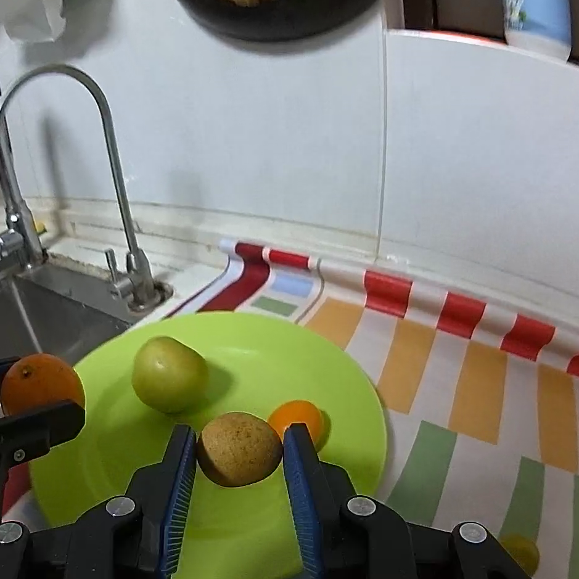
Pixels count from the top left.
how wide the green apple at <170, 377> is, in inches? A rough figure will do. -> ~2 in
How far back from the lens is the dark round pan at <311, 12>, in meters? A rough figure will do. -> ~0.21 m
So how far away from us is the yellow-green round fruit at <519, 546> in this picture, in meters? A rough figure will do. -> ~0.13 m
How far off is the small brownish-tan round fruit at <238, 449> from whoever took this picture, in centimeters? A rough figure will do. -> ~11 cm
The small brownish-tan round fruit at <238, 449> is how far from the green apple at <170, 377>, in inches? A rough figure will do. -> ~5 in
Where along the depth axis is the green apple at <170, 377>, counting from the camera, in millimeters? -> ~226 mm
